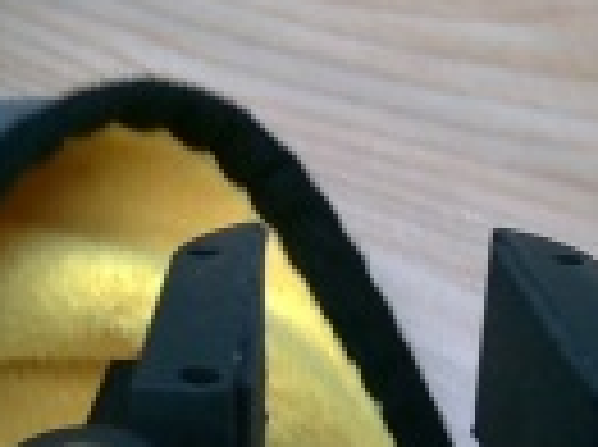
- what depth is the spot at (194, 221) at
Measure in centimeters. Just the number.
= 17.2
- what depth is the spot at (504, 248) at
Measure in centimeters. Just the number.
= 9.9
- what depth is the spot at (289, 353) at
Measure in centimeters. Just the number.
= 14.5
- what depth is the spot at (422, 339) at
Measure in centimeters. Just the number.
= 16.4
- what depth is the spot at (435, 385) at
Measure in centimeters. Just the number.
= 15.7
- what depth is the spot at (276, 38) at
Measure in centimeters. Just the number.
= 21.6
